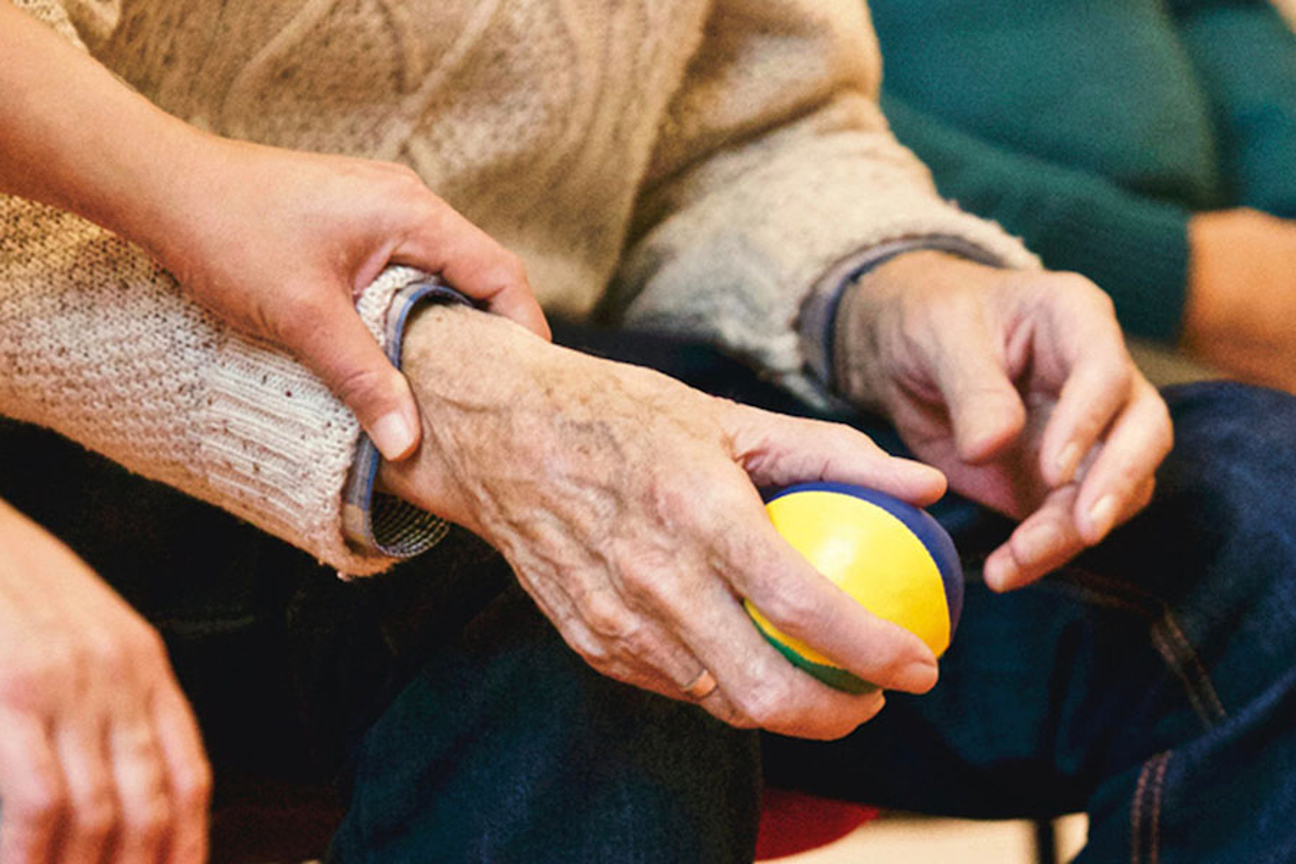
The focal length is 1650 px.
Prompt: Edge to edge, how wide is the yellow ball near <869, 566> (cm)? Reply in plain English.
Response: Width-wise, the yellow ball near <869, 566> comes in at 6.0 cm.

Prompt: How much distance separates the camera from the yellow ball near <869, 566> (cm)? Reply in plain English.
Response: The depth of the yellow ball near <869, 566> is 43.4 cm.

